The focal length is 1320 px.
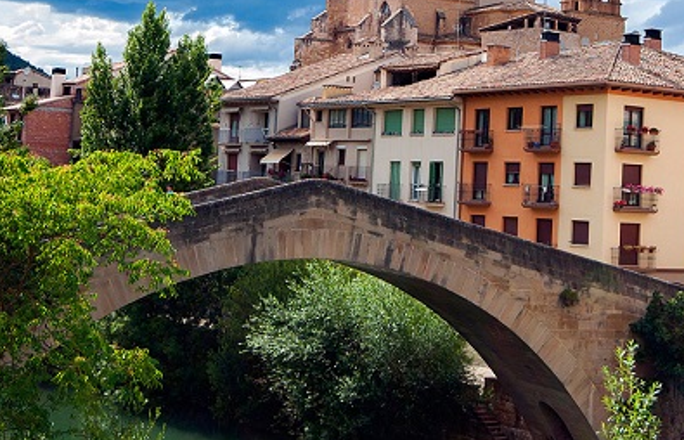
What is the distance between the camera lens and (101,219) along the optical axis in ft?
62.4

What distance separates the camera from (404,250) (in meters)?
27.7

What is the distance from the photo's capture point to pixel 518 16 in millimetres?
59247

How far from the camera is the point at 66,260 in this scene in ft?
59.5

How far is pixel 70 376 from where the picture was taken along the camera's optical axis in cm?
1844

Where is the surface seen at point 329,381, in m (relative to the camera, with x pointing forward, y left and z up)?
(33.11, 0.28, -4.00)

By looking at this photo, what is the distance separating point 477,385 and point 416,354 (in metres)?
2.87

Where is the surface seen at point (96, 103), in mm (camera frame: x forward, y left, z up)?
(41132, 7494, 3600)

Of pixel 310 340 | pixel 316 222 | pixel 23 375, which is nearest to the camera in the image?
pixel 23 375

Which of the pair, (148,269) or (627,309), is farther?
(627,309)

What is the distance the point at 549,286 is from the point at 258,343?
8.56 meters

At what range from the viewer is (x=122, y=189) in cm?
1950

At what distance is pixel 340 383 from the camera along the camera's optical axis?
32.6m

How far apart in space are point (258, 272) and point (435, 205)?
8021mm

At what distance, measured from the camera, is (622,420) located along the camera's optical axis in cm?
1587

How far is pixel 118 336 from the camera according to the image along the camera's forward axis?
40510mm

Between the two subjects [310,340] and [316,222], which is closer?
[316,222]

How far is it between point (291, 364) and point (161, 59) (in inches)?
464

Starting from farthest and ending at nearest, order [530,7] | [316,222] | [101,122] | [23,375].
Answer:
[530,7] > [101,122] > [316,222] > [23,375]

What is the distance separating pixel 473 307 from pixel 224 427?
10.9 meters

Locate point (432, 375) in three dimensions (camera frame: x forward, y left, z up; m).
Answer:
(32.84, -2.24, -3.84)

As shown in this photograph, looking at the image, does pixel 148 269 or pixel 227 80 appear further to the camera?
pixel 227 80

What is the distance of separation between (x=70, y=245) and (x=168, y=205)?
177 centimetres
